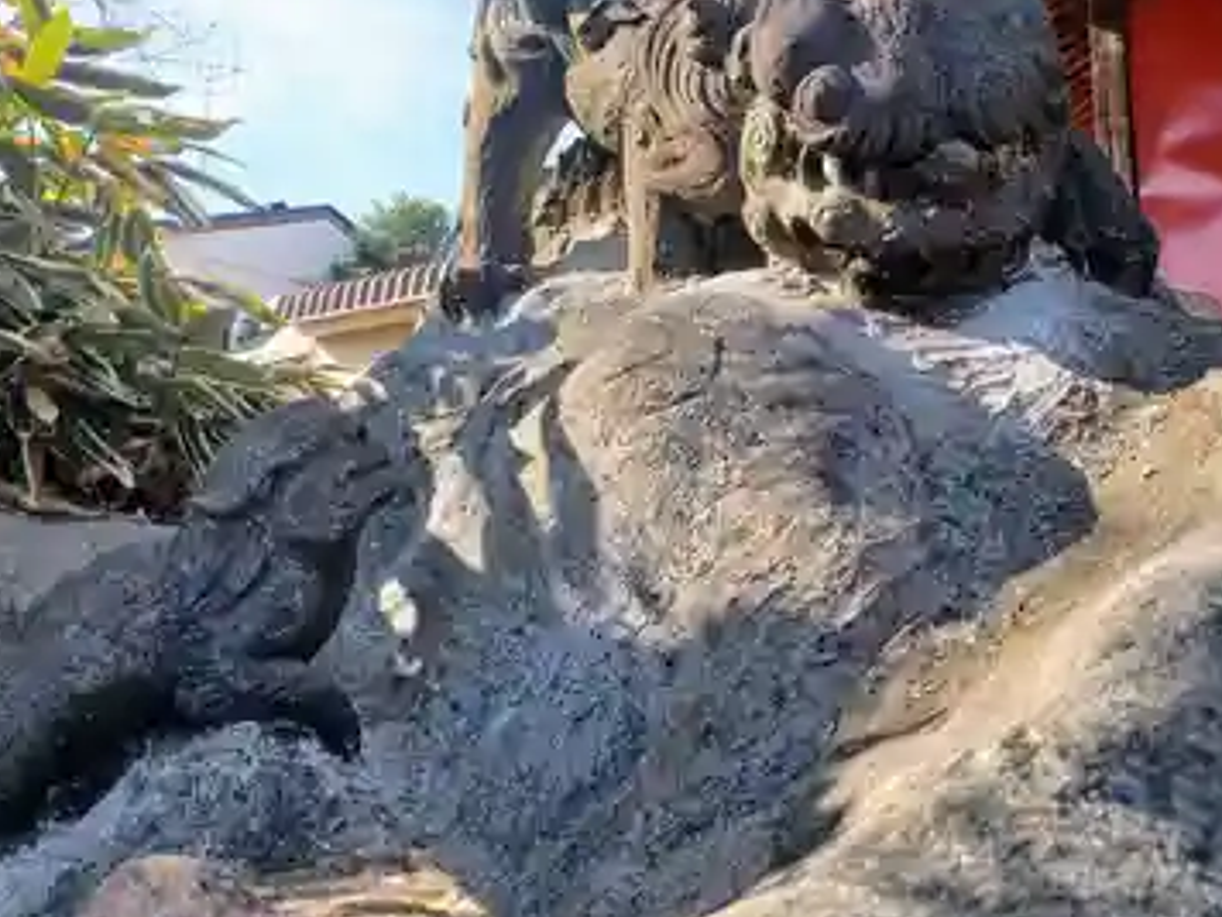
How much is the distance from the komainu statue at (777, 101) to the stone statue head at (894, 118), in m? 0.13 meters
